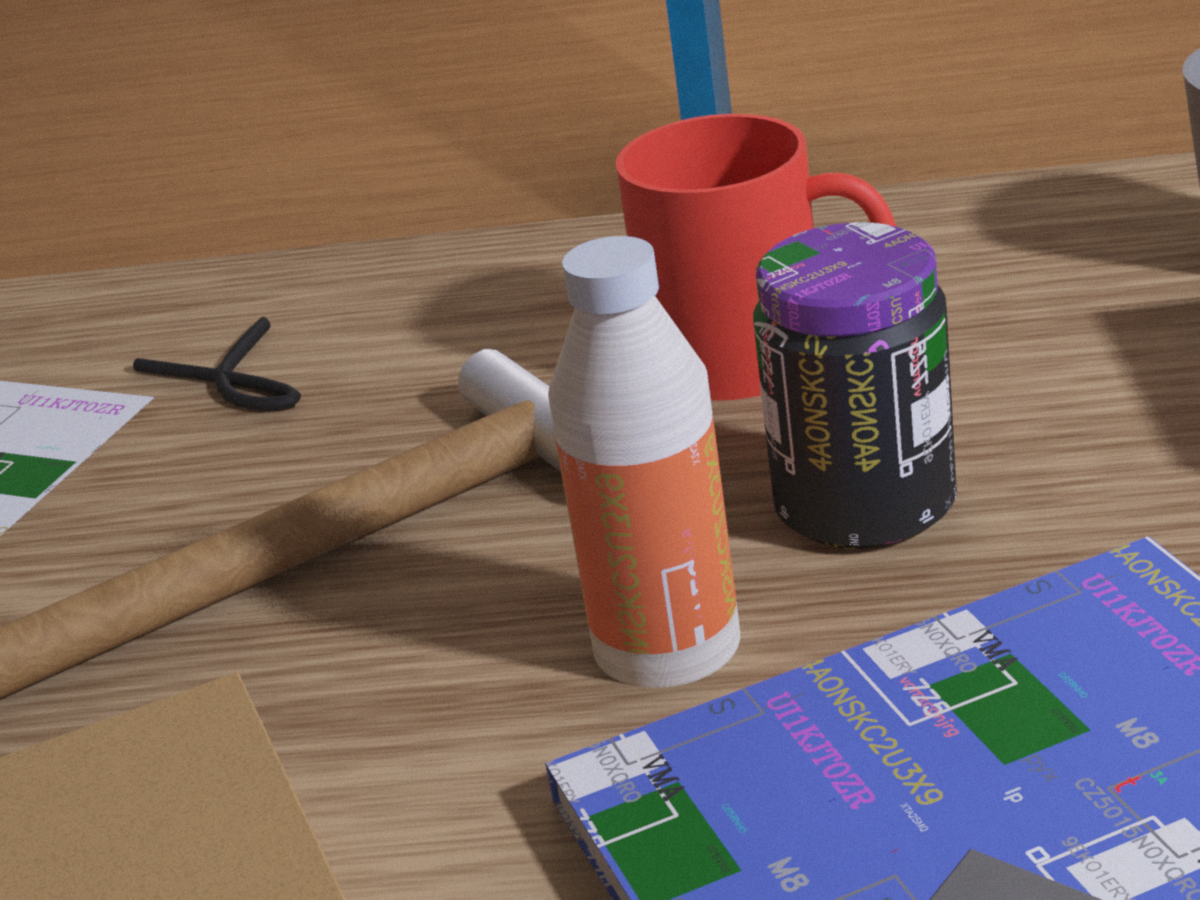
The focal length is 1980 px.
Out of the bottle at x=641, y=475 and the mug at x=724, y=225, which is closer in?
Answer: Between the bottle at x=641, y=475 and the mug at x=724, y=225, the lens is nearest to the bottle.
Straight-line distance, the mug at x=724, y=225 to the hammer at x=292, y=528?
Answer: As the crow flies, the mug at x=724, y=225 to the hammer at x=292, y=528 is 21.7 cm.
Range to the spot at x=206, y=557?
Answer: In camera coordinates, the spot at x=206, y=557 has a depth of 77.7 cm.
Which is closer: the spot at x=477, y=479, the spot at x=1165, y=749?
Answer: Of the spot at x=477, y=479 and the spot at x=1165, y=749, nearest the camera position is the spot at x=1165, y=749.
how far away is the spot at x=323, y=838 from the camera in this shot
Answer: The spot at x=323, y=838 sits 66.2 cm from the camera.
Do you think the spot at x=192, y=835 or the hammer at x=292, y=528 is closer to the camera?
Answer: Of the spot at x=192, y=835 and the hammer at x=292, y=528, the lower depth value goes to the spot at x=192, y=835.
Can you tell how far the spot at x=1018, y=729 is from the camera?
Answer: Along the camera's viewing axis, the spot at x=1018, y=729 is 63.4 cm out.
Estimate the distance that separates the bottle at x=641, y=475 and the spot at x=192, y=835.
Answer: The 3D distance between the bottle at x=641, y=475 and the spot at x=192, y=835 comes to 18.4 cm.
